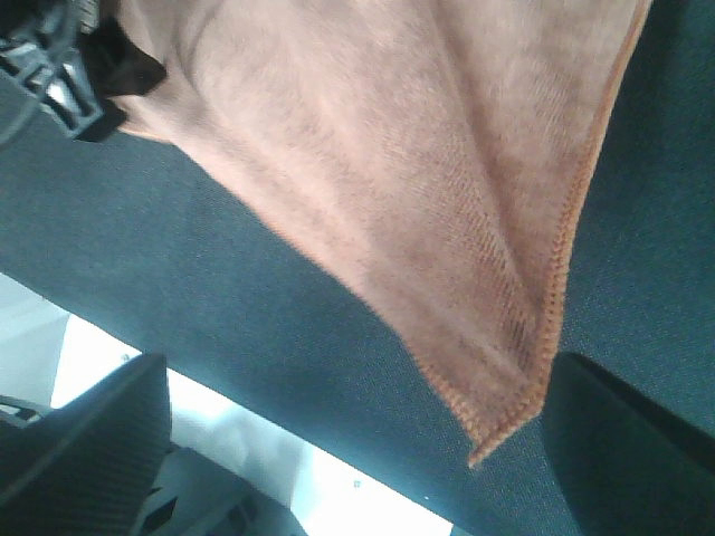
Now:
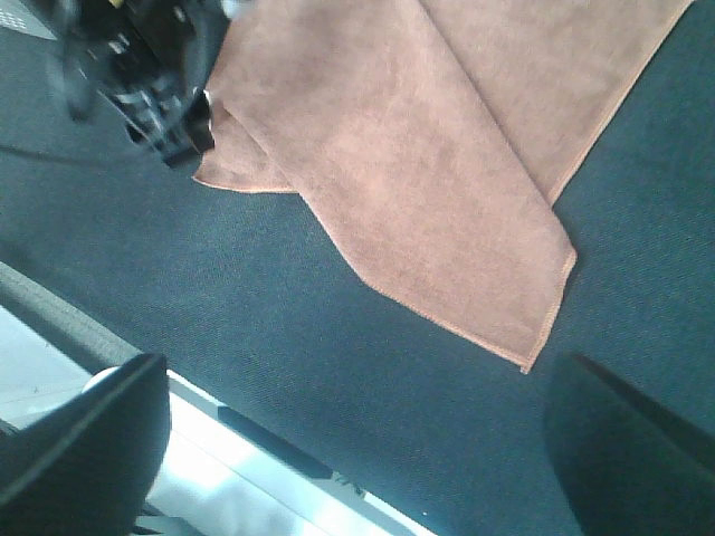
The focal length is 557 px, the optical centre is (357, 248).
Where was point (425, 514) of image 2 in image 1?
[427, 498]
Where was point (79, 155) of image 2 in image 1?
out of view
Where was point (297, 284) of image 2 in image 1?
[245, 248]
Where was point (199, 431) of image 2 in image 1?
hidden
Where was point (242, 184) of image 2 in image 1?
[151, 120]
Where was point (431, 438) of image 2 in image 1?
[427, 422]
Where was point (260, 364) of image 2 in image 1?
[221, 341]
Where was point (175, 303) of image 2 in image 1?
[110, 272]
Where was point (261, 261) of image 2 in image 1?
[197, 221]
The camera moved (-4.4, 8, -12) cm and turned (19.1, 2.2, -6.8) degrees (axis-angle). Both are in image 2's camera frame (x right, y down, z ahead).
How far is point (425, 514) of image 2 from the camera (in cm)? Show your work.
Match in image 1: (427, 498)
Lens distortion: small
Without the rotation = (427, 498) rotated by (-19.1, -2.2, 6.8) degrees = (370, 778)
Shift in y = 778 - 514 = 264 px
Pixels from centre = 778 - 248 = 530 px
Depth = (focal length * move down - pixels from centre * move ahead) / shift = (557 * 8 - 530 * (-12)) / 264 = (4456 - (-6360)) / 264 = 10816 / 264 = 41.0 cm
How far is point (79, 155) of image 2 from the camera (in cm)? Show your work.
Match in image 1: out of view, so can't triangulate
Depth ≈ 55.5 cm
